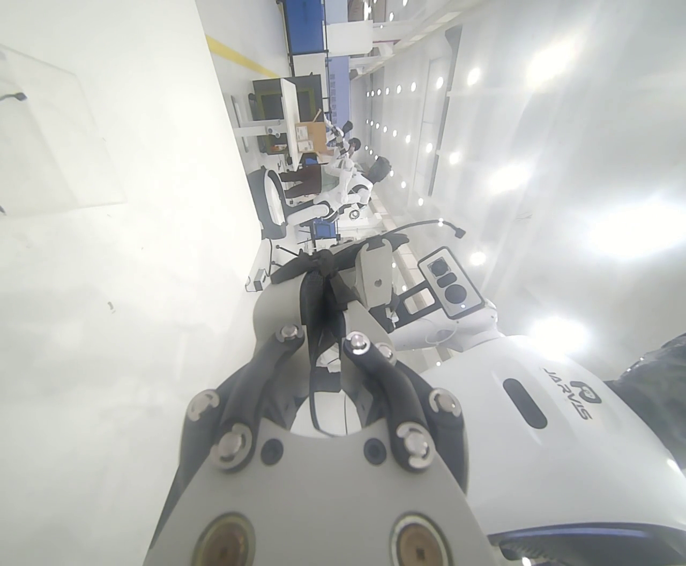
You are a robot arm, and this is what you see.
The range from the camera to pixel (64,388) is 18.8 cm.
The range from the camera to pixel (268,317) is 11.8 cm.
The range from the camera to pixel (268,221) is 239.3 cm.
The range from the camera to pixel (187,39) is 41.7 cm.
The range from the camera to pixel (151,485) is 25.8 cm.
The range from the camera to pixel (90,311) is 21.6 cm.
